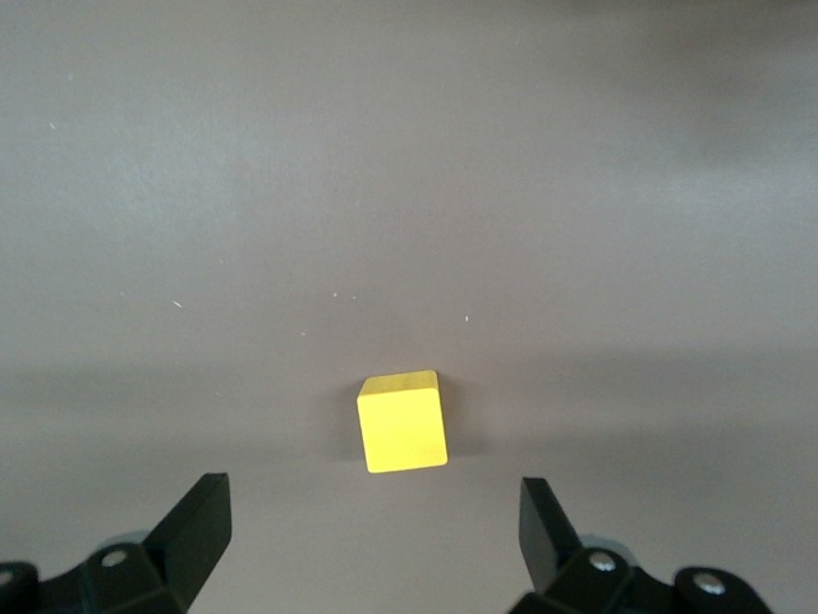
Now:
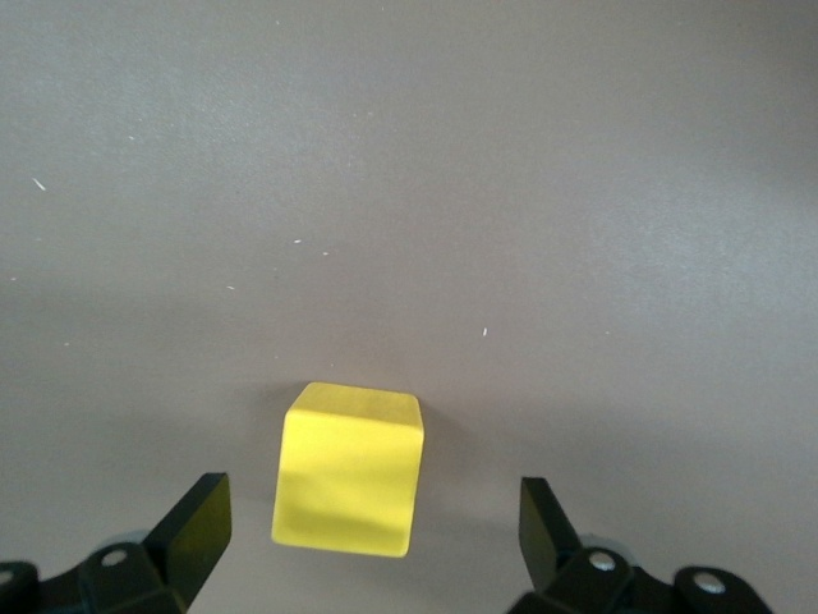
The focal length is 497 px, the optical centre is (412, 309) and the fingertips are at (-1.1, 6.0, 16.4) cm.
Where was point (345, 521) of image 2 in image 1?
[407, 452]
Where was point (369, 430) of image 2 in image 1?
[406, 397]
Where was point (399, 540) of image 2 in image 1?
[441, 455]
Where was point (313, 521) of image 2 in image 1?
[389, 456]
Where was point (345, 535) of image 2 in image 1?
[408, 460]
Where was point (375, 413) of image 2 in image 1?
[408, 386]
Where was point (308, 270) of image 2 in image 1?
[347, 310]
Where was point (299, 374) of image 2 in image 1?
[359, 375]
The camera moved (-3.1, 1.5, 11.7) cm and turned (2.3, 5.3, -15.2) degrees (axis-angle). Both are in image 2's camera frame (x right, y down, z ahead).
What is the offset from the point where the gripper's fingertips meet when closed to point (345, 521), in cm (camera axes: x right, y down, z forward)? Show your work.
Same point in image 1: (407, 452)
Lens distortion: small
Corrected for the turn = (407, 452) rotated by (-2.3, -5.3, 15.2) degrees = (320, 462)
Parallax in y = 462 - 521 = -59 px
Pixels from centre = 462 - 309 = 153 px
Depth = (focal length × move down - pixels from centre × move ahead) / parallax = (497 × 1.5 - 153 × 11.7) / (-59) = (745.5 - 1790.1) / (-59) = -1044.6 / (-59) = 17.7 cm
Right of the camera = (x - centre x) × depth / focal length = (345 - 412) × 17.7 / 497 = -2.4 cm
Down from the camera = (y - centre y) × depth / focal length = (521 - 309) × 17.7 / 497 = 7.6 cm
From the fingertips = (right, down, depth) - fingertips = (-2.4, 7.6, 17.7) - (-1.1, 6.0, 16.4) = (-1.3, 1.6, 1.3) cm
Between the fingers? maybe
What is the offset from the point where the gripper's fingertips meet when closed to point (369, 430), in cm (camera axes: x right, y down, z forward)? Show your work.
Same point in image 1: (406, 397)
Lens distortion: small
Corrected for the turn = (406, 397) rotated by (-2.3, -5.3, 15.2) degrees = (334, 407)
Parallax in x = 334 - 369 = -35 px
Pixels from centre = 334 - 412 = -78 px
Depth = (focal length × move right - pixels from centre × move ahead) / parallax = (497 × (-3.1) - (-78) × 11.7) / (-35) = (-1540.7 - (-912.6)) / (-35) = -628.1 / (-35) = 17.9 cm
Right of the camera = (x - centre x) × depth / focal length = (369 - 412) × 17.9 / 497 = -1.5 cm
Down from the camera = (y - centre y) × depth / focal length = (430 - 309) × 17.9 / 497 = 4.4 cm
From the fingertips = (right, down, depth) - fingertips = (-1.5, 4.4, 17.9) - (-1.1, 6.0, 16.4) = (-0.4, -1.6, 1.5) cm
Between the fingers? no
